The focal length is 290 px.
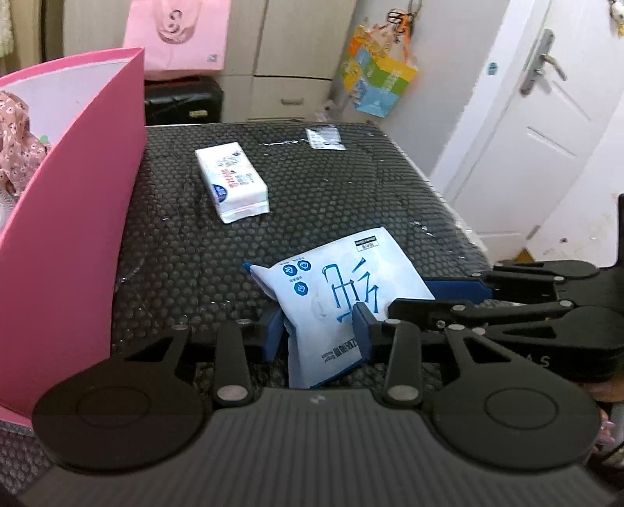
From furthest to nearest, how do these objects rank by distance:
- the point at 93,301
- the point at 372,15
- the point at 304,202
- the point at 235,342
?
the point at 372,15 > the point at 304,202 > the point at 93,301 > the point at 235,342

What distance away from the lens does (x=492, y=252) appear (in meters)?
1.20

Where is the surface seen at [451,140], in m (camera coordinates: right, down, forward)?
(0.345, -0.257, 0.652)

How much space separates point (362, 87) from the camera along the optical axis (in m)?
0.75

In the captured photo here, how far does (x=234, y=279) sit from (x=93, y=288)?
0.09 m

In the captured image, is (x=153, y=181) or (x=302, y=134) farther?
(x=302, y=134)

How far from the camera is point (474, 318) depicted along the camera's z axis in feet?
0.42

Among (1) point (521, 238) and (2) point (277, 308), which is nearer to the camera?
(2) point (277, 308)

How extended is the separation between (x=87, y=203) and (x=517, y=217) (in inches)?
53.08

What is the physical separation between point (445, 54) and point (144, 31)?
32.64 inches

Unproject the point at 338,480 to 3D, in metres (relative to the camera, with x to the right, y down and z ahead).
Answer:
(0.004, 0.037, 0.034)

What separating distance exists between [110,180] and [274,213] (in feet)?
0.44

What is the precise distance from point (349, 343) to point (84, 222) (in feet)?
0.51

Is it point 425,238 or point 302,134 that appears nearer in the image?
point 425,238

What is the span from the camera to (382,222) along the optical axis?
26.1cm

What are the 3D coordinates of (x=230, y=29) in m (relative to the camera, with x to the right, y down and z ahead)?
(-0.284, -0.708, 0.755)

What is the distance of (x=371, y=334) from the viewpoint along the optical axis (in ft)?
0.37

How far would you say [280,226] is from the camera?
0.23 metres

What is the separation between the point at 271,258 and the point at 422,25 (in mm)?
827

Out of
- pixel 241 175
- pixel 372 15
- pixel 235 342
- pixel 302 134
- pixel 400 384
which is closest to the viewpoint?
pixel 400 384

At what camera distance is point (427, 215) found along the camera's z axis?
28.5cm

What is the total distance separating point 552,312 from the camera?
4.30 inches

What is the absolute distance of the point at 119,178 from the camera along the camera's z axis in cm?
17.0
